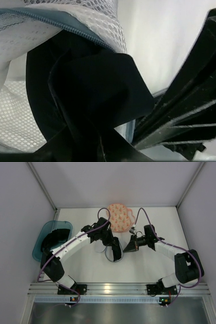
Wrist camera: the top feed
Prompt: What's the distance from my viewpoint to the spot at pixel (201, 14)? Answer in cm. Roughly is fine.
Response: 51 cm.

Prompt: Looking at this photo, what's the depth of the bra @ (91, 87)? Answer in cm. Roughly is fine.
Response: 10 cm.

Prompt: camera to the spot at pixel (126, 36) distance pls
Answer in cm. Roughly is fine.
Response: 39 cm.

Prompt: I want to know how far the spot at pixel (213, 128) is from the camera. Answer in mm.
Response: 201 mm.

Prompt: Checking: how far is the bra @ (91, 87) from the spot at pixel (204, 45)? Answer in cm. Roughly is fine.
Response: 12 cm.

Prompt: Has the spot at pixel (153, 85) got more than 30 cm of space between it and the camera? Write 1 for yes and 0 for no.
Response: 1

